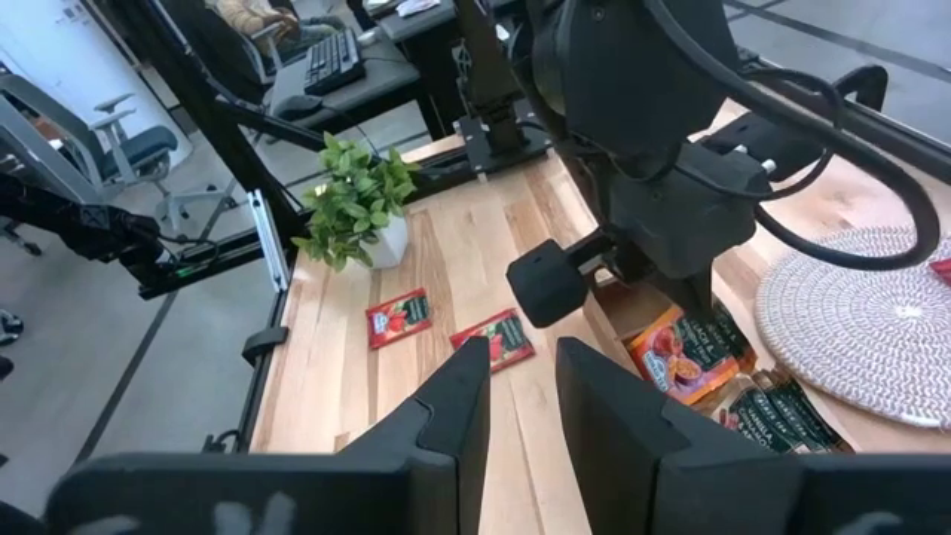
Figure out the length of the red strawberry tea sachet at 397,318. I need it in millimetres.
76 millimetres

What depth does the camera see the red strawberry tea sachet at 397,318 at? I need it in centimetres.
55.6 centimetres

